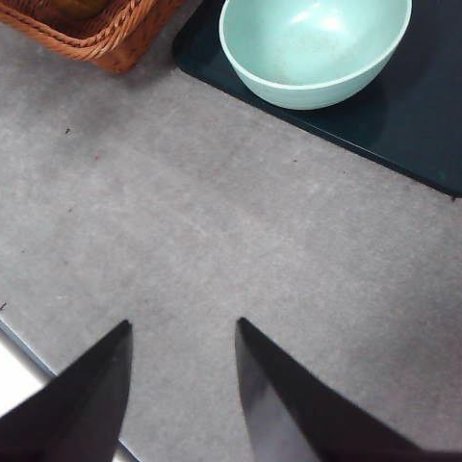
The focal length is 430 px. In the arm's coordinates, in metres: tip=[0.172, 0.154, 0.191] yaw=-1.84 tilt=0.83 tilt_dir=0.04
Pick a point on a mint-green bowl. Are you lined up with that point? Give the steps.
Mint-green bowl: at (303, 53)
Going straight down, the gripper lands at: (265, 382)
Error right in the picture: about 0.048 m
Error up in the picture: about 0.239 m
Picture right, in the arm's axes = (cos(yaw), sin(yaw)) = (cos(-1.84), sin(-1.84)) = (-0.266, -0.964)
Picture up, in the arm's axes = (-sin(yaw), cos(yaw)) = (0.964, -0.266)
Move = error right * picture right + error up * picture up = 0.048 * (-0.266, -0.964) + 0.239 * (0.964, -0.266) = (0.218, -0.110) m
Target = tip + move = (0.172, 0.154) + (0.218, -0.110) = (0.390, 0.044) m
Length of the move = sqrt(0.218^2 + (-0.110)^2) = 0.244 m
Lined up (within 0.02 m)? 0.244 >= 0.02, so no
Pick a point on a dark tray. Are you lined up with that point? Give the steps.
Dark tray: at (412, 122)
Going straight down, the gripper lands at: (265, 382)
Error right in the picture: about 0.112 m
Error up in the picture: about 0.166 m
Picture right, in the arm's axes = (cos(yaw), sin(yaw)) = (cos(-1.84), sin(-1.84)) = (-0.266, -0.964)
Picture up, in the arm's axes = (-sin(yaw), cos(yaw)) = (0.964, -0.266)
Move = error right * picture right + error up * picture up = 0.112 * (-0.266, -0.964) + 0.166 * (0.964, -0.266) = (0.130, -0.152) m
Target = tip + move = (0.172, 0.154) + (0.130, -0.152) = (0.302, 0.002) m
Length of the move = sqrt(0.130^2 + (-0.152)^2) = 0.200 m
Lined up (within 0.02 m)? 0.200 >= 0.02, so no
